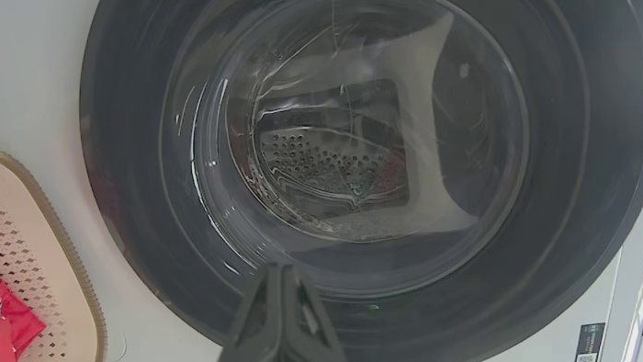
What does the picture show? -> It shows a gripper in front of the round, dark-rimmed glass door of a white washing machine, with part of a beige basket holding something red at the left.
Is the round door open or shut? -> The round door looks shut.
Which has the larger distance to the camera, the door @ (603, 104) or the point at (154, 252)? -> point at (154, 252)
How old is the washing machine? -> The photo doesn't show how old the washing machine is, so I can't tell.
